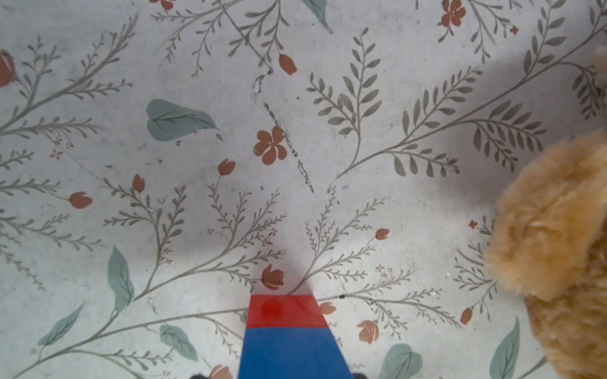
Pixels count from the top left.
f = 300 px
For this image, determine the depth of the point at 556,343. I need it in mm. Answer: 107 millimetres.
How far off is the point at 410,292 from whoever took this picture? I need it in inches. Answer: 5.9 inches.
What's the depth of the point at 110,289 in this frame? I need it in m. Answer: 0.136 metres.
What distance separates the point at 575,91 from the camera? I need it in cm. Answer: 16.0 centimetres.
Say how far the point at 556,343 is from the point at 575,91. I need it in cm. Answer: 11.7 centimetres.
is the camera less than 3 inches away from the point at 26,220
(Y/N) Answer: N.
